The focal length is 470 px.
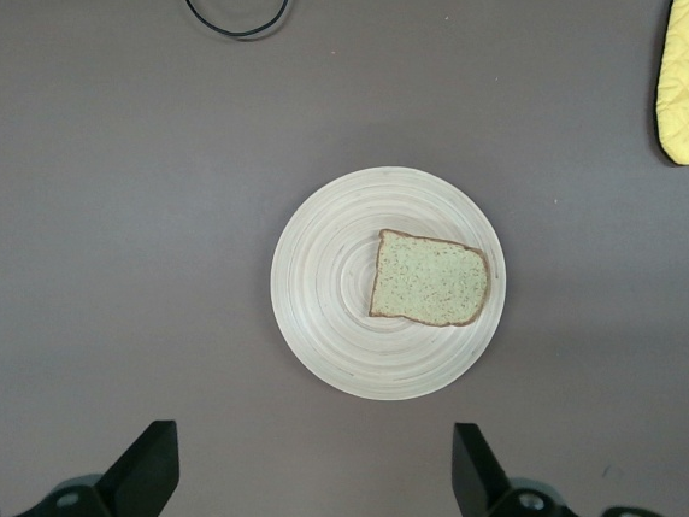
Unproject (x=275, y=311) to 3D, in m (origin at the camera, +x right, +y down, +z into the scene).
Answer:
(-0.093, 0.071, 0.624)

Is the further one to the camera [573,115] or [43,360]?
[43,360]

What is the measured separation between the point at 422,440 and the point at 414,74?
503 millimetres

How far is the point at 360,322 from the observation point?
63.1 centimetres

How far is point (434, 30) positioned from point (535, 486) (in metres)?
0.638

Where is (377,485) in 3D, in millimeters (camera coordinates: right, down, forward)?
(47, 323, 652)

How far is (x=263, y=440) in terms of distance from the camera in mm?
659

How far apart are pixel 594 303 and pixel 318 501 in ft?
1.559

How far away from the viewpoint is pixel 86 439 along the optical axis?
673 millimetres

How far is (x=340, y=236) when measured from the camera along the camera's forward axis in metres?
0.622

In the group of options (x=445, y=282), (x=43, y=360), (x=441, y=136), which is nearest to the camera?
(x=445, y=282)

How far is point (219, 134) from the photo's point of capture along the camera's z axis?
25.53 inches

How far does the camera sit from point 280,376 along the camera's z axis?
25.86 inches

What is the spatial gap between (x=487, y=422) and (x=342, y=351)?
22.7cm

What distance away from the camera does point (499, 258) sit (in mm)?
590

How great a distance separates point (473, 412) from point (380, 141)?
396 mm

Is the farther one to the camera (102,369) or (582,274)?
(102,369)

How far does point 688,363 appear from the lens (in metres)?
0.621

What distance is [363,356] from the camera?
0.626 meters

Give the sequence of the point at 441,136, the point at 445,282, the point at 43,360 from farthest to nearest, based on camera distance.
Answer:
the point at 43,360, the point at 441,136, the point at 445,282

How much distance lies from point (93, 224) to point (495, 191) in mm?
563

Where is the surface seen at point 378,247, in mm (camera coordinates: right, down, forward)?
(45, -14, 611)
